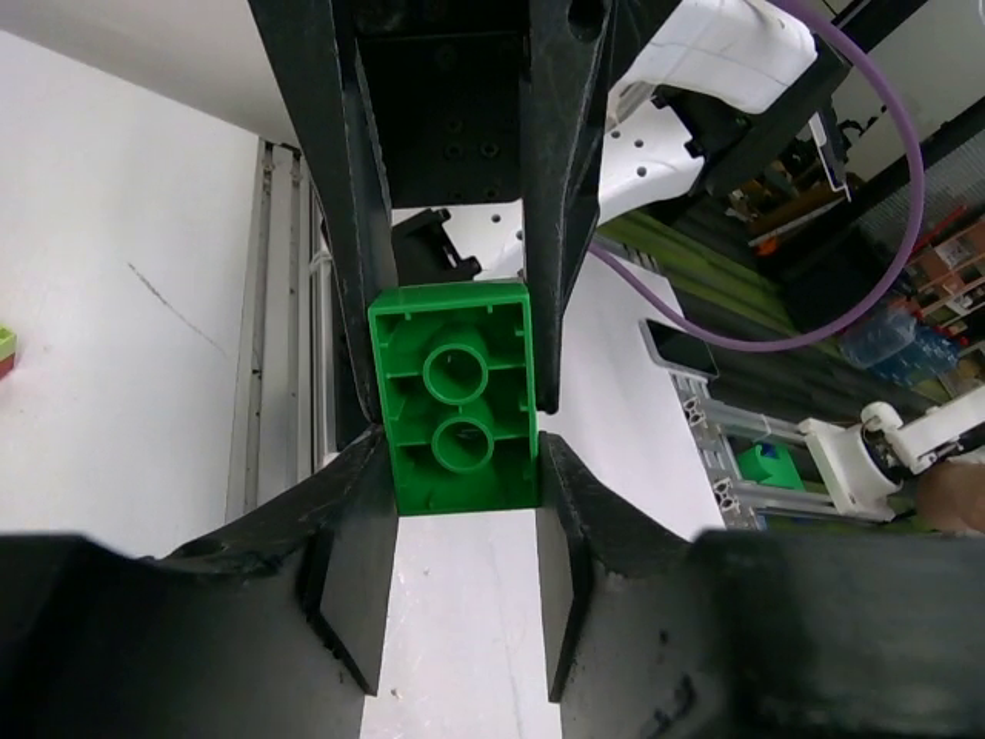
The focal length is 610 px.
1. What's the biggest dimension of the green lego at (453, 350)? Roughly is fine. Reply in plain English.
Along its longest axis, the green lego at (453, 350) measures 50 millimeters.
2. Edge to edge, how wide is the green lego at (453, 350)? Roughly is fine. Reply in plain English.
The width across the green lego at (453, 350) works out to 31 millimeters.
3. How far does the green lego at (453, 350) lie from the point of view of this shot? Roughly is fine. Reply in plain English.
Relative to the camera, the green lego at (453, 350) sits at a depth of 127 millimeters.
